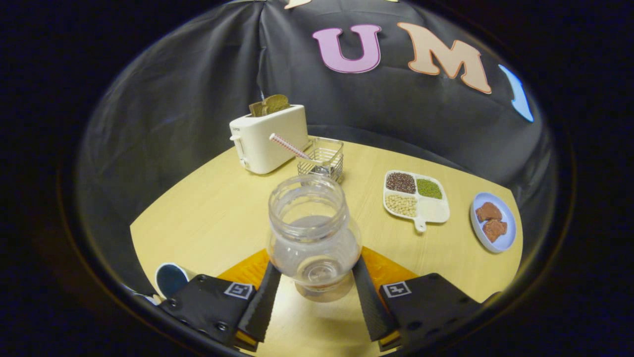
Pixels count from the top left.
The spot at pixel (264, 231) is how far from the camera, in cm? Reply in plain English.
Looking through the camera, the spot at pixel (264, 231) is about 28.4 centimetres away.

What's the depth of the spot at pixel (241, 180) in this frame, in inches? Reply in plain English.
The distance between the lens and the spot at pixel (241, 180) is 16.9 inches.

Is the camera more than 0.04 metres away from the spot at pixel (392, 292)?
yes

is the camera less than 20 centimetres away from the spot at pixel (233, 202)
no

